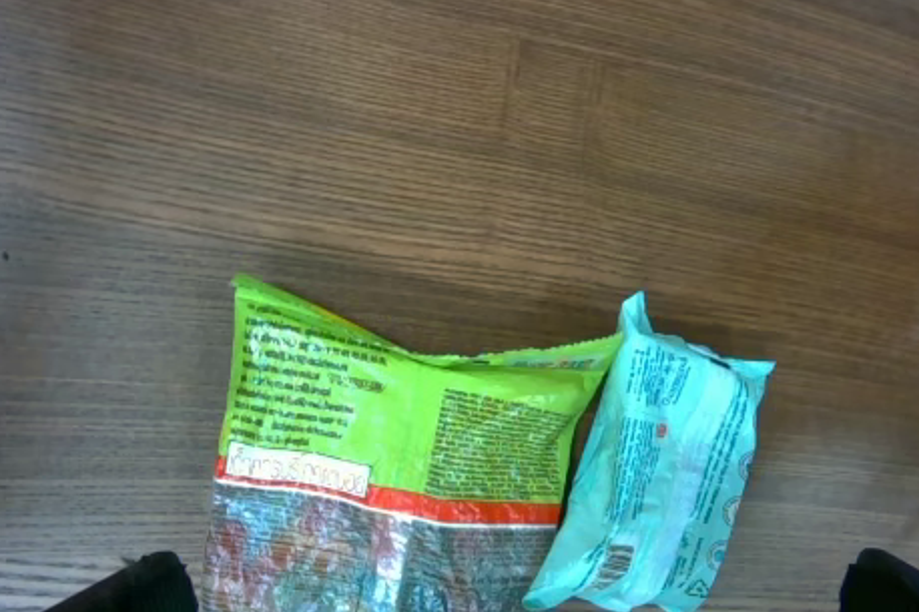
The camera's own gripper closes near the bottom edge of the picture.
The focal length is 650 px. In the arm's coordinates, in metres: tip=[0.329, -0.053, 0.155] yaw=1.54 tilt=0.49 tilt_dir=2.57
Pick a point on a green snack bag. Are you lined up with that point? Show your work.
Green snack bag: pixel (392, 456)
Spot straight below the gripper: (414, 438)
Gap right in the picture ≈ -0.008 m
Gap up in the picture ≈ -0.006 m
Picture right, in the arm's axes = (cos(yaw), sin(yaw)) = (cos(1.54), sin(1.54)) = (0.031, 1.000)
Picture up, in the arm's axes = (-sin(yaw), cos(yaw)) = (-1.000, 0.031)
Move = gap right × picture right + gap up × picture up = -0.008 × (0.031, 1.000) + (-0.006) × (-1.000, 0.031) = (0.006, -0.008) m
Target = tip + move = (0.329, -0.053) + (0.006, -0.008) = (0.335, -0.061) m
Distance to move = √(0.006² + (-0.008)²) = 0.010 m
Lined up (within 0.02 m)? 0.010 < 0.02, so yes
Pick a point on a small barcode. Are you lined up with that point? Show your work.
Small barcode: pixel (621, 554)
Spot straight below the gripper: (414, 438)
Gap right in the picture ≈ 0.076 m
Gap up in the picture ≈ -0.046 m
Picture right, in the arm's axes = (cos(yaw), sin(yaw)) = (cos(1.54), sin(1.54)) = (0.031, 1.000)
Picture up, in the arm's axes = (-sin(yaw), cos(yaw)) = (-1.000, 0.031)
Move = gap right × picture right + gap up × picture up = 0.076 × (0.031, 1.000) + (-0.046) × (-1.000, 0.031) = (0.048, 0.075) m
Target = tip + move = (0.329, -0.053) + (0.048, 0.075) = (0.377, 0.022) m
Distance to move = √(0.048² + 0.075²) = 0.089 m
Lined up (within 0.02 m)? 0.089 ≥ 0.02, so no
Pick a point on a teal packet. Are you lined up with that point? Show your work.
Teal packet: pixel (661, 482)
Spot straight below the gripper: (414, 438)
Gap right in the picture ≈ 0.094 m
Gap up in the picture ≈ -0.020 m
Picture right, in the arm's axes = (cos(yaw), sin(yaw)) = (cos(1.54), sin(1.54)) = (0.031, 1.000)
Picture up, in the arm's axes = (-sin(yaw), cos(yaw)) = (-1.000, 0.031)
Move = gap right × picture right + gap up × picture up = 0.094 × (0.031, 1.000) + (-0.020) × (-1.000, 0.031) = (0.023, 0.093) m
Target = tip + move = (0.329, -0.053) + (0.023, 0.093) = (0.352, 0.040) m
Distance to move = √(0.023² + 0.093²) = 0.096 m
Lined up (within 0.02 m)? 0.096 ≥ 0.02, so no
